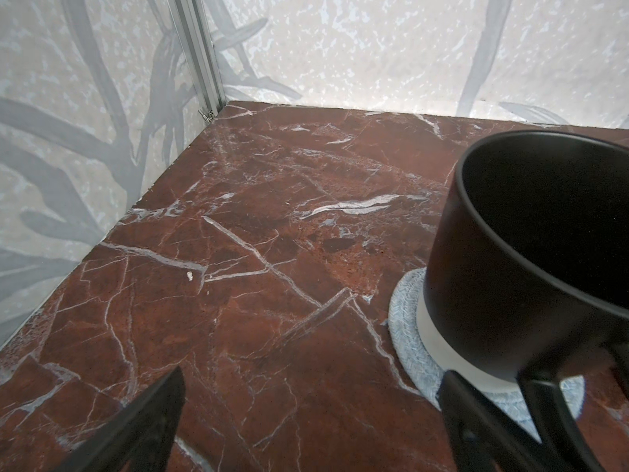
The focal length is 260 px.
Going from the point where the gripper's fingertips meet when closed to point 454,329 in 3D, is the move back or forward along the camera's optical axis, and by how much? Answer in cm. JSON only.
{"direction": "forward", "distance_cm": 2.7}

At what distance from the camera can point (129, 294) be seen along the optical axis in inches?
7.91

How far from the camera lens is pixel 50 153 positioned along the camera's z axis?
0.244m

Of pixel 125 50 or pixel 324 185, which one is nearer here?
pixel 324 185

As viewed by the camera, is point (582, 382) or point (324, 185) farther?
point (324, 185)

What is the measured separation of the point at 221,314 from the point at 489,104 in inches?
16.91

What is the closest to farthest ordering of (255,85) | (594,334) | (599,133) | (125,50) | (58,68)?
1. (594,334)
2. (58,68)
3. (125,50)
4. (599,133)
5. (255,85)

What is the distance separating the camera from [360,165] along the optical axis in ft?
0.970

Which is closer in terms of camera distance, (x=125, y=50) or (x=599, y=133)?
(x=125, y=50)

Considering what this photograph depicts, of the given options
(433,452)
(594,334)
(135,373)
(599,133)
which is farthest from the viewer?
(599,133)

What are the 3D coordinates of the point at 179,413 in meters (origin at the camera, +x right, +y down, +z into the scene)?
(-0.047, 0.058, 0.092)

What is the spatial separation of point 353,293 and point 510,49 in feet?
1.191

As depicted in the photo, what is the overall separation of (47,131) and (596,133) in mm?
591

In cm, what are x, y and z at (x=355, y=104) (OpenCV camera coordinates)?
(6.4, -19.2, 41.5)

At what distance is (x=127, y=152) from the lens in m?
0.321

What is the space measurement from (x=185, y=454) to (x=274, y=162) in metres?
0.251

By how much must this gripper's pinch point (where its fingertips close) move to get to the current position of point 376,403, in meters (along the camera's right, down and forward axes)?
(0.037, 0.038, 0.057)

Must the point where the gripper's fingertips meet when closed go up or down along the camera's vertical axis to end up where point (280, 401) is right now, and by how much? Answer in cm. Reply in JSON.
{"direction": "down", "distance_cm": 3.9}

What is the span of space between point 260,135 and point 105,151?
17.4 centimetres

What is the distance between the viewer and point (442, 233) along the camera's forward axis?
115mm

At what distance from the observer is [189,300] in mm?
196

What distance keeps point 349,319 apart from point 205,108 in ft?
1.356

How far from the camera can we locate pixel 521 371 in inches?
4.37

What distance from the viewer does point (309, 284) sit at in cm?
20.2

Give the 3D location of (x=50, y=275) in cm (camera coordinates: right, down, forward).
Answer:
(-25.9, 3.6, 25.7)

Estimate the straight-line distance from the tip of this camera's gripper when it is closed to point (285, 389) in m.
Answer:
0.073

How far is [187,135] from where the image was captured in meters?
0.420
